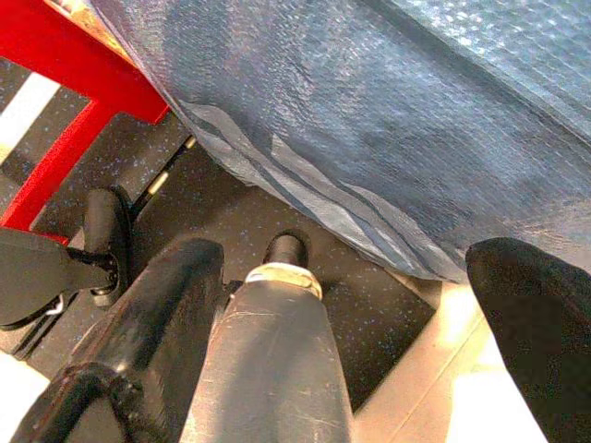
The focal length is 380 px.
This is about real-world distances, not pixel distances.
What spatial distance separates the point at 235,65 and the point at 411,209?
0.113 metres

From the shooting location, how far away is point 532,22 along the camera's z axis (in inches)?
3.37

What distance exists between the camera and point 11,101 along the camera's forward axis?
1.950 ft

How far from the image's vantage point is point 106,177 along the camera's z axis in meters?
0.601

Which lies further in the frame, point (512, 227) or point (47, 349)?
point (47, 349)

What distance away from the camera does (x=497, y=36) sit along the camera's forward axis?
9.1cm

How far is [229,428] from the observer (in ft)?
0.361

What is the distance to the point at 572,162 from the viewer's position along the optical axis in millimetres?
111

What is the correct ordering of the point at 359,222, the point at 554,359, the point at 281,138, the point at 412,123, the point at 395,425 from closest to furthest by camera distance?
the point at 554,359 < the point at 412,123 < the point at 281,138 < the point at 359,222 < the point at 395,425

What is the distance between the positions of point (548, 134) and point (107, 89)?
470 mm

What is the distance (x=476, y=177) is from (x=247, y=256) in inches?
19.54

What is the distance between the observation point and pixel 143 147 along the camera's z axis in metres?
0.594

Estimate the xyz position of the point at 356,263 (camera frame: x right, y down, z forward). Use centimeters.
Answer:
(9.8, 7.4, 60.1)

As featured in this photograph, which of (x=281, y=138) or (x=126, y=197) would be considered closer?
(x=281, y=138)

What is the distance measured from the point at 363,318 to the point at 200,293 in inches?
22.46

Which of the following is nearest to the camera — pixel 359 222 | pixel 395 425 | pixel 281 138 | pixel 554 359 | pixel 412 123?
pixel 554 359

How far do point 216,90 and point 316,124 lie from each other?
0.077m

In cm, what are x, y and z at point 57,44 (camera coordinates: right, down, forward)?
(-23.2, -16.8, 36.3)

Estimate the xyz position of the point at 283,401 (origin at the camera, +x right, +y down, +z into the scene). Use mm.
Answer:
(-4, 60, 122)

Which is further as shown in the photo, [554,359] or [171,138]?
[171,138]

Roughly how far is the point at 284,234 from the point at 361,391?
0.298 meters

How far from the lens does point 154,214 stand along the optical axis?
0.605 metres

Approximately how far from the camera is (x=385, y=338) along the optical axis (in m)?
0.618
